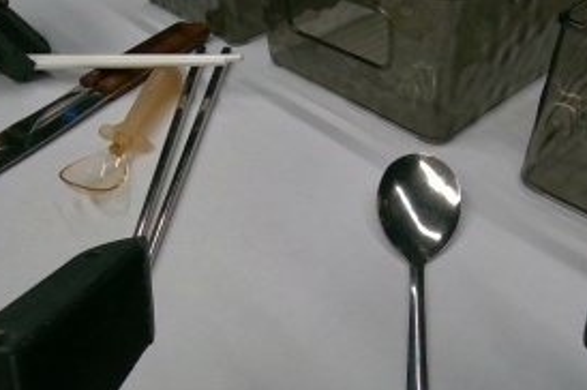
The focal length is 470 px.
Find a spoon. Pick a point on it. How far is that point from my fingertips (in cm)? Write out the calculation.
Where the fingertips would meet: pixel (357, 254), depth ≈ 11.2 cm
Spoon: pixel (95, 174), depth ≈ 24.9 cm
Ahead = object depth − fingertip depth = 24.9 − 11.2 = 13.7 cm
Right of the fingertips ≈ -13.0 cm
Down from the fingertips ≈ -3.3 cm
Total distance = √(ahead² + right² + down²) = √(13.7² + (-13.0)² + (-3.3)²) = 19.2 cm
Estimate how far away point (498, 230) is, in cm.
19.9
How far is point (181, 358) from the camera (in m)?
0.17
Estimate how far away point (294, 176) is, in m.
0.23
